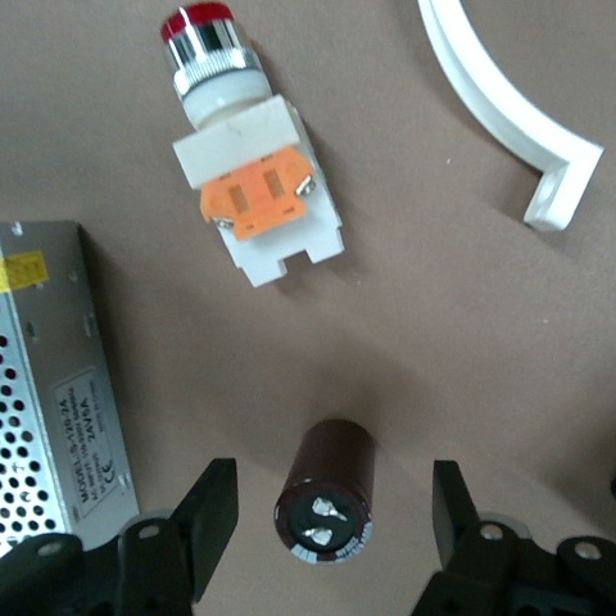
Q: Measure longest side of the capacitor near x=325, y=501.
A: Approximately 2.0 in.
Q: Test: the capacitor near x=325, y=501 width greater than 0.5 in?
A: Yes
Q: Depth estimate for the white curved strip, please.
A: It's about 5.7 in away.
